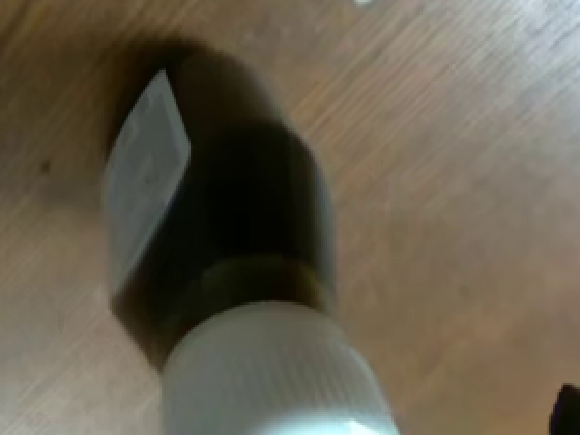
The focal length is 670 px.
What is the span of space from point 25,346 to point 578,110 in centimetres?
17.5

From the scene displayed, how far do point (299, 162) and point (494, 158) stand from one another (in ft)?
0.329

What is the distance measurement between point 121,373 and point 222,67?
106mm

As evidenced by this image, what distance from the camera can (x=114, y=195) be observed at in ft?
0.490

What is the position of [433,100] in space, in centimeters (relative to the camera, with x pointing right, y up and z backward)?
(3.8, 3.2, -18.9)

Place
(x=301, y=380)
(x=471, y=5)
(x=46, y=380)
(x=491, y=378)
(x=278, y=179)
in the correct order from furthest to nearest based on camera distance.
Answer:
(x=491, y=378), (x=46, y=380), (x=471, y=5), (x=278, y=179), (x=301, y=380)

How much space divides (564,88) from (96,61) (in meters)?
0.128

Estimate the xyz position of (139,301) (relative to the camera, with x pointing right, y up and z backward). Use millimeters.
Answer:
(-26, -15, -115)

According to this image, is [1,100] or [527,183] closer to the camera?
[1,100]

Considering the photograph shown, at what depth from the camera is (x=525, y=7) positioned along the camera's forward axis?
18.2 cm

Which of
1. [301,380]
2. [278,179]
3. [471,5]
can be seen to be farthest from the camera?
[471,5]

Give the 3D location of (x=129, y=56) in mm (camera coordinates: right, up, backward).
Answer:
(-39, 40, -160)

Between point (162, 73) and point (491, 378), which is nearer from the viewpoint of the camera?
point (162, 73)

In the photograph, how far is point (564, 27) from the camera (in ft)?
0.618

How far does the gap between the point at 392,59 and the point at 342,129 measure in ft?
0.073

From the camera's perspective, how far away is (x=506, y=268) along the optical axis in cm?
22.9

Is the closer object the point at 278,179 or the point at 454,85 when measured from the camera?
the point at 278,179

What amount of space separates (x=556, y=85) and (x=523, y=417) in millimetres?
135

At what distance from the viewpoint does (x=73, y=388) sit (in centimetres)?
21.0

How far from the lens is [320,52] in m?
0.173

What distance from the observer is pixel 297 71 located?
0.174 m

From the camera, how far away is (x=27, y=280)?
7.27 inches

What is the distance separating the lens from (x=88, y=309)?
7.69 inches
